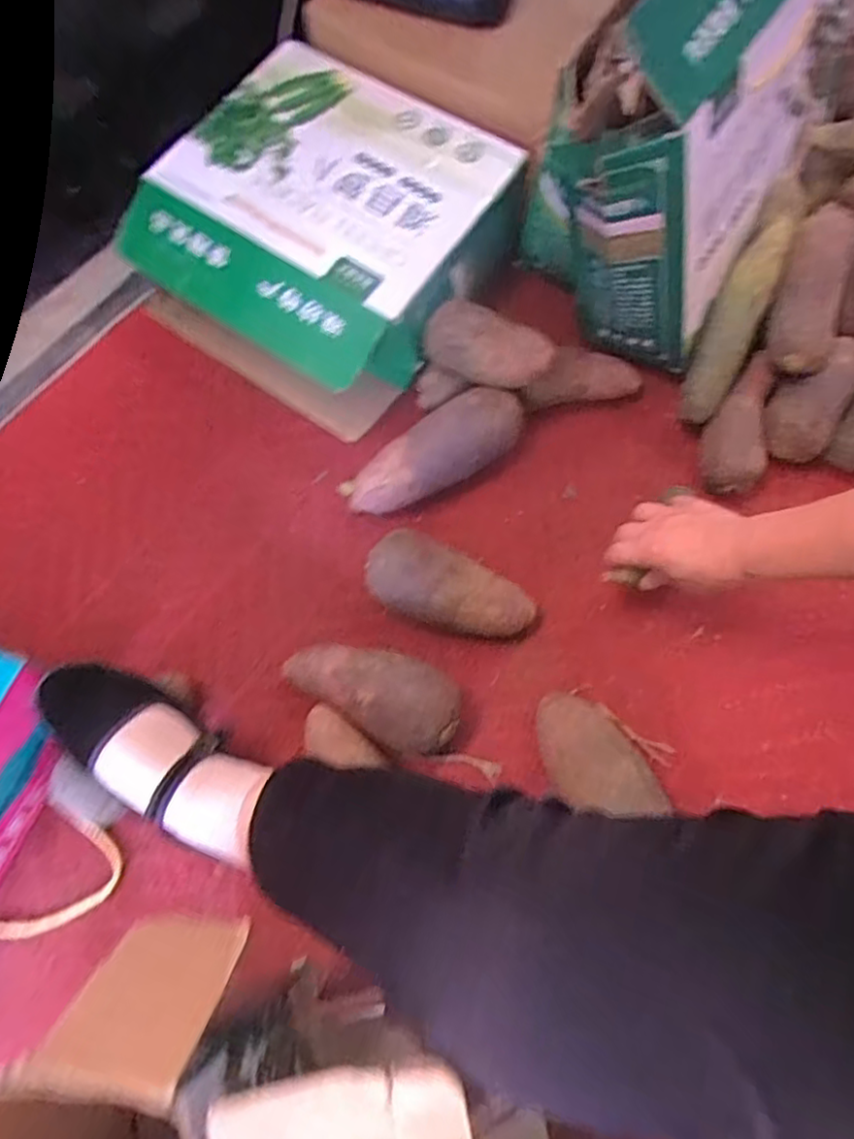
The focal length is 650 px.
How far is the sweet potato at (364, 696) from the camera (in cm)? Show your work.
Endpoints: (302, 650), (445, 750)
True size: about 16.6 cm
Apparent size = sqrt((445 - 302)^2 + (750 - 650)^2) = 174 px
Distance from the camera = focal length * true size / apparent size = 650 * 16.6 / 174 = 62.0 cm
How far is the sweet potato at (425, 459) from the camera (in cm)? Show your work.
Endpoints: (349, 506), (521, 402)
True size: about 22.1 cm
Apparent size = sqrt((521 - 349)^2 + (506 - 402)^2) = 201 px
Distance from the camera = focal length * true size / apparent size = 650 * 22.1 / 201 = 71.5 cm
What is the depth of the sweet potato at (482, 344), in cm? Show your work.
Endpoints: (430, 318), (546, 371)
True size: about 13.5 cm
Apparent size = sqrt((546 - 430)^2 + (371 - 318)^2) = 128 px
Distance from the camera = focal length * true size / apparent size = 650 * 13.5 / 128 = 68.6 cm
